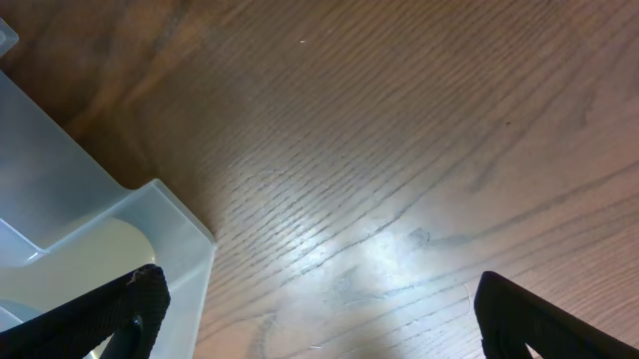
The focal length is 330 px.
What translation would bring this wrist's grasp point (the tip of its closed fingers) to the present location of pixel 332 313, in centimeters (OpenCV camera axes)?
(1.3, 7.3, 16.3)

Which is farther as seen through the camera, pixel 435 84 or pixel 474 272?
pixel 474 272

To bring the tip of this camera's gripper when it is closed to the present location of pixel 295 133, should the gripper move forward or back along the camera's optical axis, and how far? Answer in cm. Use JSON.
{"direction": "forward", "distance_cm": 10.8}

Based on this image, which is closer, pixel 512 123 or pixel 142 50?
pixel 142 50

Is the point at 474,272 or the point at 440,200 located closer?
the point at 440,200

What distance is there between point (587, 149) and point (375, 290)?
17.6 cm

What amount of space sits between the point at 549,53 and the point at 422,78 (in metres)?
0.077

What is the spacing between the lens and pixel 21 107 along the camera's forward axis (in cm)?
18.8

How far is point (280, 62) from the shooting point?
18.7 cm

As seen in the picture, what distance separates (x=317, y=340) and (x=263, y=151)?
16.7 cm

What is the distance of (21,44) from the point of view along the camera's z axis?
178 millimetres

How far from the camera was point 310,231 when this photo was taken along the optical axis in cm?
23.0

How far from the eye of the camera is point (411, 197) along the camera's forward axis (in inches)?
8.78

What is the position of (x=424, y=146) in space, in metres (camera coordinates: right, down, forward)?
(0.070, -0.021, 0.209)

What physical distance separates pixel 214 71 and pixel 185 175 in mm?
69

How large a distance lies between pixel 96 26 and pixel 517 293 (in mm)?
226

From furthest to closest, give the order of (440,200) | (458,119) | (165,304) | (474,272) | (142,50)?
1. (474,272)
2. (440,200)
3. (458,119)
4. (142,50)
5. (165,304)

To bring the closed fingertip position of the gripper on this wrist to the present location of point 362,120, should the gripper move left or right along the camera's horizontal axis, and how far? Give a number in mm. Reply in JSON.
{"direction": "right", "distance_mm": 29}

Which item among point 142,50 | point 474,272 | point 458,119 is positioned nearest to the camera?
point 142,50

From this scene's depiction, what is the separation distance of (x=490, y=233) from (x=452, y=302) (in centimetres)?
6.6

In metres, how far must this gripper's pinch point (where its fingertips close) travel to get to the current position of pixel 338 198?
0.129

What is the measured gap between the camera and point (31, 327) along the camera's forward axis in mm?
62

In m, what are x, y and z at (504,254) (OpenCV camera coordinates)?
(0.143, 0.058, 0.244)

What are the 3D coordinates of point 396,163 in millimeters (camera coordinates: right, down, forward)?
(53, -10, 213)

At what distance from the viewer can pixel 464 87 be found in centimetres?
19.7

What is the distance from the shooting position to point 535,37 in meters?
0.188

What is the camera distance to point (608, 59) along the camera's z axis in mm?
194
